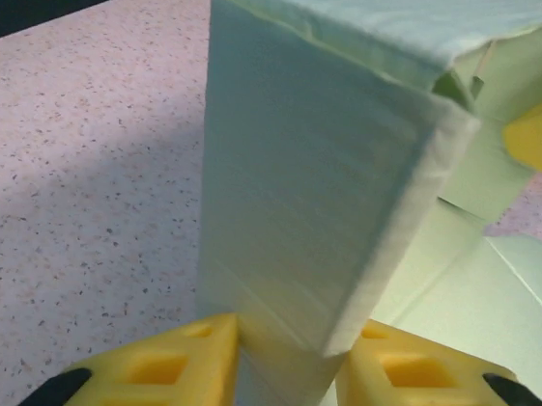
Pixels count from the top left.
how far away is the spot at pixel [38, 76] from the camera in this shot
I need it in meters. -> 0.341
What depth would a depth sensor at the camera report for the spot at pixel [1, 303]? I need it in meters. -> 0.229
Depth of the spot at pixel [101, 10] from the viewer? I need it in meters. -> 0.400
